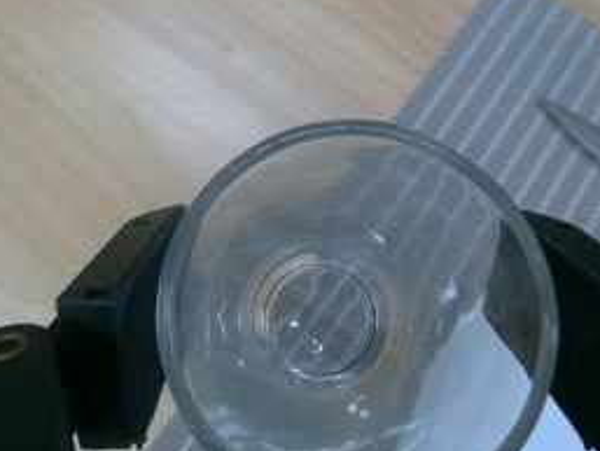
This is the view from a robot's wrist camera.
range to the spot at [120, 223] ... 234 mm.
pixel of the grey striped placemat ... [521, 80]
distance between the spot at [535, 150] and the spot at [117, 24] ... 225 mm.
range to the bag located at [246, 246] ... Not found.
